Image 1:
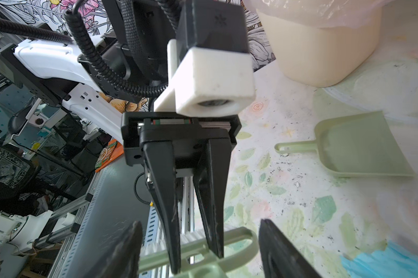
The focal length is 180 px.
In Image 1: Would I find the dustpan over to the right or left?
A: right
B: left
A
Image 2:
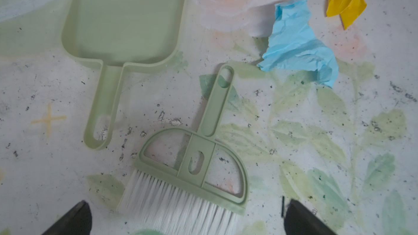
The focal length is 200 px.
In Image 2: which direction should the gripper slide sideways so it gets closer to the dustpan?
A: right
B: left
B
